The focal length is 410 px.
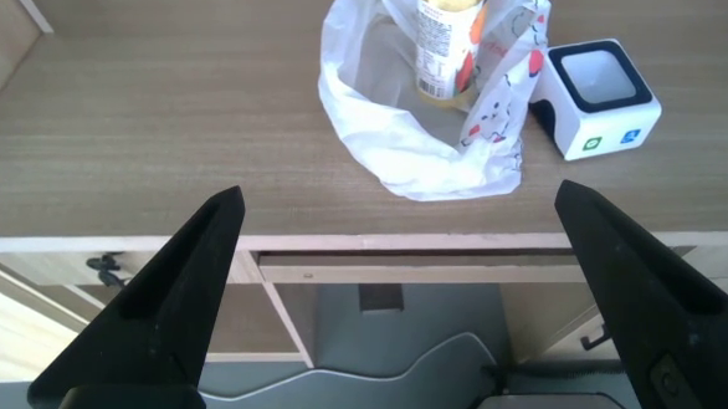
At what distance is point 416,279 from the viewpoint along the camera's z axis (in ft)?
1.62

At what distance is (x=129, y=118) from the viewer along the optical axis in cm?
45.5

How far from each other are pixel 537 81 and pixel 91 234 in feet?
1.54

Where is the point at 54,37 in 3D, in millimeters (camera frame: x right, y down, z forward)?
(-411, -221, 537)

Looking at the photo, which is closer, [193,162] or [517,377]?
[193,162]

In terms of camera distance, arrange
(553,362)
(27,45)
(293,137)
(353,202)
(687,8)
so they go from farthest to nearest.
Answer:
(553,362), (687,8), (27,45), (293,137), (353,202)

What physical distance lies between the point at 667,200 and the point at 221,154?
0.45m

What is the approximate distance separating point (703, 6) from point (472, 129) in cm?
51.1

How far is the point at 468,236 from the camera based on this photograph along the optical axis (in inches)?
14.68

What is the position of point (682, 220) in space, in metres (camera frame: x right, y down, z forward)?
(0.306, 0.016, 0.390)

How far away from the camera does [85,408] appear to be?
0.204 ft

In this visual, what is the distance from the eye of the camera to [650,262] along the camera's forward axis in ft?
0.30

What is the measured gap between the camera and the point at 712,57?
53.6 centimetres

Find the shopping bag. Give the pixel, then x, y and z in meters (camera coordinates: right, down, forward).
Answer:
(391,152), at (0.025, -0.045, 0.357)

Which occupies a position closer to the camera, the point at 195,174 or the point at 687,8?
the point at 195,174

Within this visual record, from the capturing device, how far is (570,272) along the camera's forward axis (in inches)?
18.23

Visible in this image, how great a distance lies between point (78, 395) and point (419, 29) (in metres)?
0.42

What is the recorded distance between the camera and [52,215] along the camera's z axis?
38.1cm
